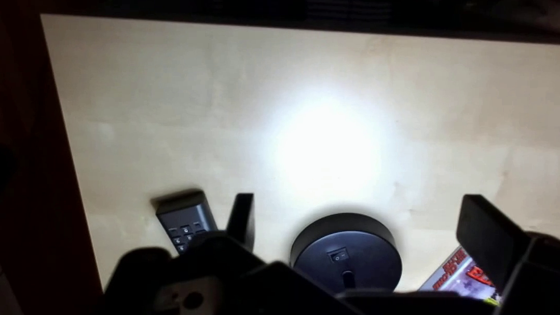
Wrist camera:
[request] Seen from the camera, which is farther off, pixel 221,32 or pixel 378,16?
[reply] pixel 378,16
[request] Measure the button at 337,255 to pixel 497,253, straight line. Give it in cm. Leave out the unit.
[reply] 27.0
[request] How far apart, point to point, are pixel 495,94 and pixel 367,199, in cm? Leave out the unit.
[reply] 15.2
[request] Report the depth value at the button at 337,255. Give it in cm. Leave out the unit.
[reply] 39.1
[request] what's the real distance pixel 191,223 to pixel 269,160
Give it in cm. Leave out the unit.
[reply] 10.1
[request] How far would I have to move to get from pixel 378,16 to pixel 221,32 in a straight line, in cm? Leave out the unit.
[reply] 43.0
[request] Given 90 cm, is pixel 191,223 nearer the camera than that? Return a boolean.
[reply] true
